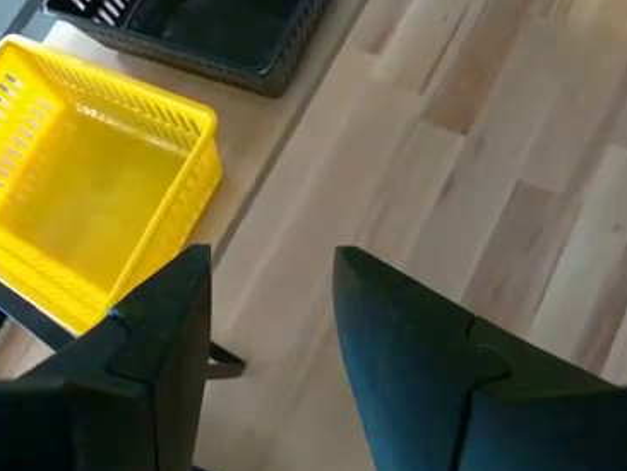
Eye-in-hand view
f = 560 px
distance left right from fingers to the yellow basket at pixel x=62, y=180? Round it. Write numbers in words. Left by twelve centimetres.
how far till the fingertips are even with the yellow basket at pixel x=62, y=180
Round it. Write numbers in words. Twenty-three centimetres.
